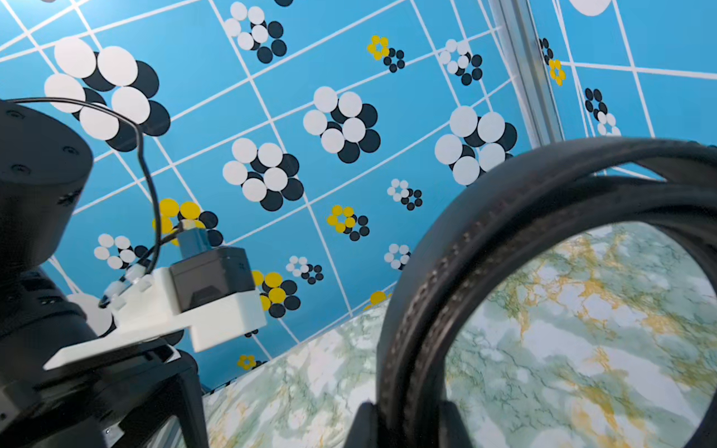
1. Checking: how far is point (580, 13) from my camera right now?
419 mm
2. Please compare point (467, 410) and point (289, 111) and say which is nearer to the camera.
Point (467, 410)
3. Which would the camera see as farther away: point (563, 281) or point (259, 254)?
Point (259, 254)
4. What's the range from the camera to point (211, 283)?
204 mm
